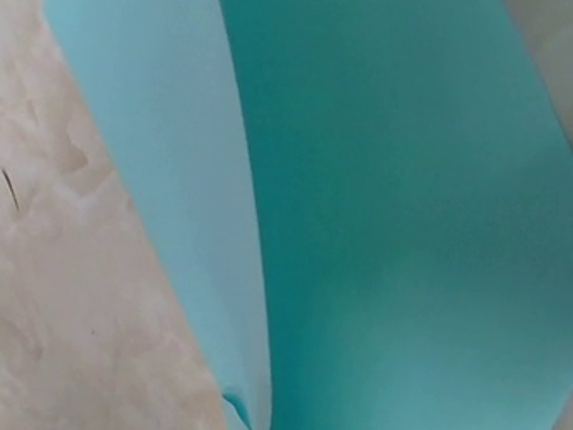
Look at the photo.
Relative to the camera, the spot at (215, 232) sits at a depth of 144 mm.
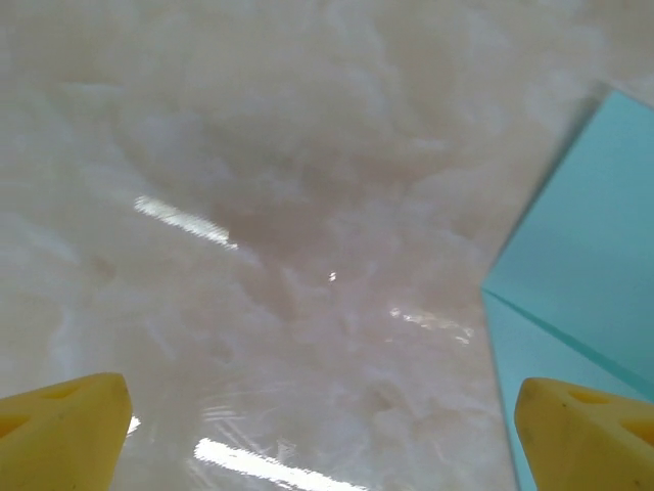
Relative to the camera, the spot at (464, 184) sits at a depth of 167 mm.
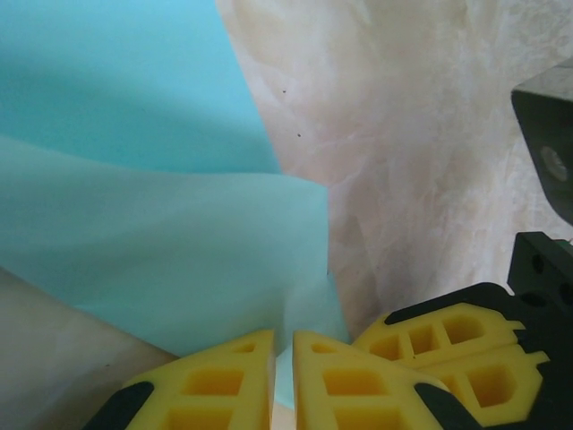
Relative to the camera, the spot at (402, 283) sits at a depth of 148 mm.
